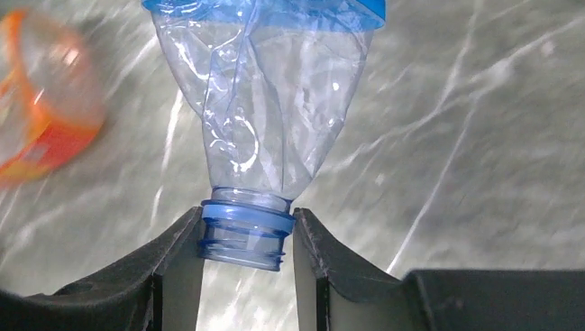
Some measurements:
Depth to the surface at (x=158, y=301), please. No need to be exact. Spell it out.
Eighty millimetres
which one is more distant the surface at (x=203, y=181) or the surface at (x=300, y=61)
The surface at (x=203, y=181)
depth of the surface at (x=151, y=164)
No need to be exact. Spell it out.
Three hundred one millimetres
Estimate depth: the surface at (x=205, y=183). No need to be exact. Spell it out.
Two hundred ninety millimetres
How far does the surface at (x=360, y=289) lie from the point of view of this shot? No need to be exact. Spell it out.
Seventy millimetres
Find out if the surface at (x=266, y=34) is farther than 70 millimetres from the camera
Yes
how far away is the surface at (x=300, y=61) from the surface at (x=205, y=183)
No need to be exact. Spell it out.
One hundred seventy-nine millimetres
